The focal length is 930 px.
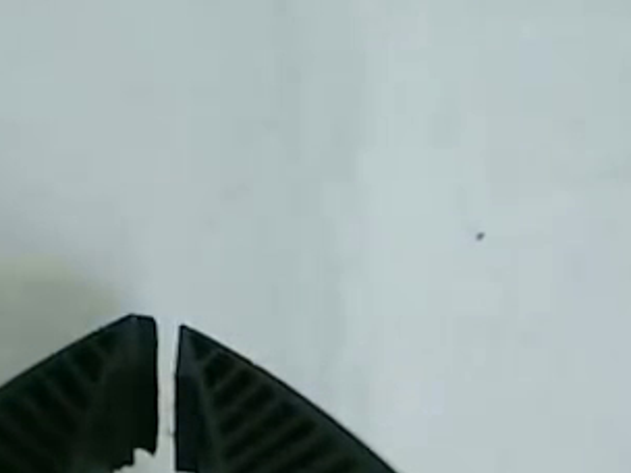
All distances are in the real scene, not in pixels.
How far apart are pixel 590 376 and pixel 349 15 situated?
66 mm

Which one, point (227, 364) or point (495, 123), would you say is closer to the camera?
point (227, 364)

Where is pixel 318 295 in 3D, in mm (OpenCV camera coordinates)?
(0, 9, 139)

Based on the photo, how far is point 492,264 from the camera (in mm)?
146

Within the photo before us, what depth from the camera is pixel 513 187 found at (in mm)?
146

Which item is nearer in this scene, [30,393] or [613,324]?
[30,393]

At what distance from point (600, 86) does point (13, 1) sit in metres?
0.089

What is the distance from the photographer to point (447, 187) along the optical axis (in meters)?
0.144

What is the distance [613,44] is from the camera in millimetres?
149

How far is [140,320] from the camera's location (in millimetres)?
128

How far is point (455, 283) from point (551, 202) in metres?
0.019

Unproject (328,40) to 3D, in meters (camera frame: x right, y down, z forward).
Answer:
(0.002, -0.029, 0.139)

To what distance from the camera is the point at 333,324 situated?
0.140 meters

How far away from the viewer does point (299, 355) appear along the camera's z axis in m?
0.139

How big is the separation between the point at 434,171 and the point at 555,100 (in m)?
0.022

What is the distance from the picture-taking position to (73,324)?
131mm

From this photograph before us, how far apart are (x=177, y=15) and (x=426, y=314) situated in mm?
58

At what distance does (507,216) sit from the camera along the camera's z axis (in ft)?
0.479

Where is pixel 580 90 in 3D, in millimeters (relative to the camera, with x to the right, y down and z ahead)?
(40, -22, 148)

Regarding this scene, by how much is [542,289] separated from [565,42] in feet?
0.124

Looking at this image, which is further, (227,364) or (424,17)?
(424,17)
